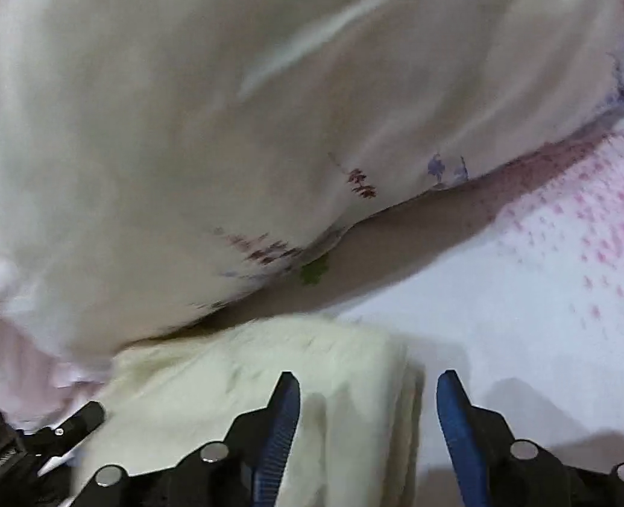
Which is nearer to the camera, would you say: the cream garment near 230,385 or the pillow near 220,109?
pillow
Depth of point 117,453 from the viewer, in centimeters? Leave out the unit.
18.9
Let me know the depth of point 173,360. Measure in centimeters. Leave out the unit.
22.6
Nearer to camera: point 510,151, or point 403,101?
point 403,101
Check the photo: how much farther is point 331,401 than point 429,49, in centimeters? Leave out the unit.
2.7
What distance separates point 177,397 from the camera, in centimeters? Leave out the unit.
19.0
how far is the cream garment near 230,385 from the pillow near 220,109 in real life
Measure in centimeters. Leave out the unit.
12.7
